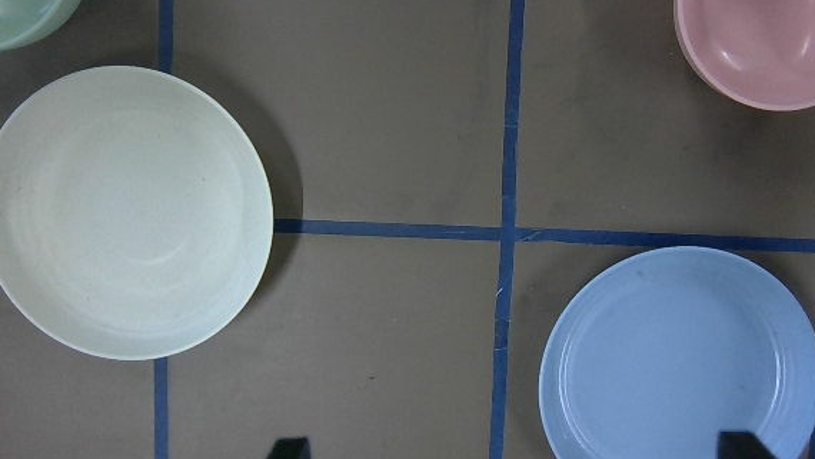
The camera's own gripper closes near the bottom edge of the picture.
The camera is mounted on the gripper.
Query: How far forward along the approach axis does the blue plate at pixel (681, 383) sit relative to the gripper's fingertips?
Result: 31.9 cm
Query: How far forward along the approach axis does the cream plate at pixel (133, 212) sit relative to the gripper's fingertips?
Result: 31.5 cm
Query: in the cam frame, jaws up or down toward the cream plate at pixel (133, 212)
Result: Up
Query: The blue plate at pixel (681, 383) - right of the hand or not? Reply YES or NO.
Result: YES
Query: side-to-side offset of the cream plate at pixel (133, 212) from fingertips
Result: Left: 24.5 cm
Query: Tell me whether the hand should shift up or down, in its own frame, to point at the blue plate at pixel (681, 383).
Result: Down
